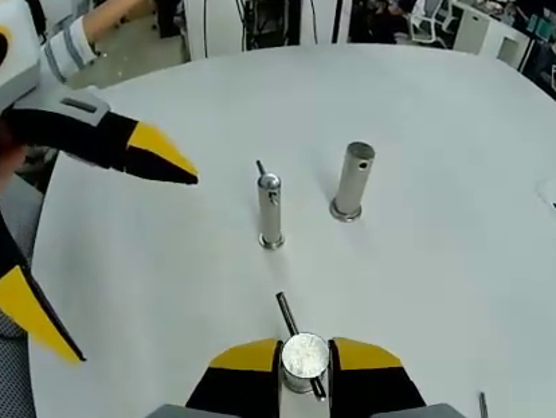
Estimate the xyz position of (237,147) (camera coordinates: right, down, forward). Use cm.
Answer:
(-4.1, -6.2, 28.0)

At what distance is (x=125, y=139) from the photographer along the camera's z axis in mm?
139

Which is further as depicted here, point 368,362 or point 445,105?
point 445,105

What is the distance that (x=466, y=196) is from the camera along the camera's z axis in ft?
0.793

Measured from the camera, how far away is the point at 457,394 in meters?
0.132

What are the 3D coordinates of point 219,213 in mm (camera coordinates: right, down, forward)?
(-47, 3, 228)

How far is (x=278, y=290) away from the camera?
0.187m

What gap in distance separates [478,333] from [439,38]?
3.714 metres

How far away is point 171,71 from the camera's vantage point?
410 mm

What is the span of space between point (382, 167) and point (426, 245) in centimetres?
9.2

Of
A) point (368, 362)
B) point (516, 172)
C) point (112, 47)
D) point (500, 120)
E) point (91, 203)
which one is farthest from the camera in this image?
point (112, 47)

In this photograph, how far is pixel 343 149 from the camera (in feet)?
0.914

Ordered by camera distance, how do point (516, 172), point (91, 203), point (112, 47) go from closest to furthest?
point (91, 203) → point (516, 172) → point (112, 47)

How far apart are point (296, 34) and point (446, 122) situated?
0.547 metres

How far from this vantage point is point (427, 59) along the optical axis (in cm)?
48.7

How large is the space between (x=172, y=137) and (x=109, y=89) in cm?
23.1

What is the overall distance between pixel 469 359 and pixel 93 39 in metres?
0.635

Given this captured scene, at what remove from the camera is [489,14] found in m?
2.504

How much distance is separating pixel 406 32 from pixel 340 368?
2440mm

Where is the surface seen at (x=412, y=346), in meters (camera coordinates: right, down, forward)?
(0.089, 0.091, 0.158)

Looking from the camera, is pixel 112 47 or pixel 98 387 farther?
pixel 112 47

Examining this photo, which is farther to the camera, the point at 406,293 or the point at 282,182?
the point at 282,182

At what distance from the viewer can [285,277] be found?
0.193m
